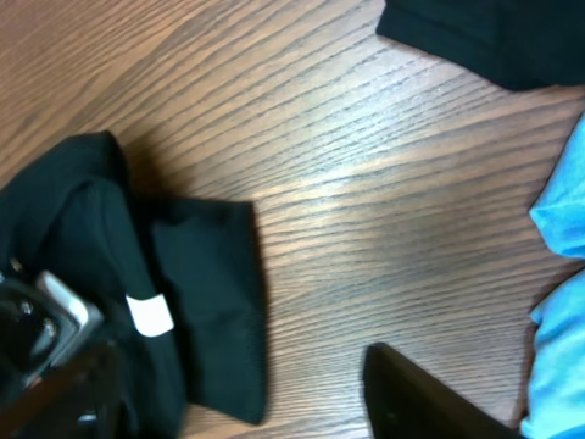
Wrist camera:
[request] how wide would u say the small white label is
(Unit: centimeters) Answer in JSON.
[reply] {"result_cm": 2.3}
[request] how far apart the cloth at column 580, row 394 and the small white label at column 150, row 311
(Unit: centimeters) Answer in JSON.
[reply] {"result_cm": 24.1}
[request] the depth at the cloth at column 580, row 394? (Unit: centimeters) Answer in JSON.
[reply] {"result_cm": 20.3}
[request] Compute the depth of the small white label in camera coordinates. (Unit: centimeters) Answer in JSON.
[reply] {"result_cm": 25.2}
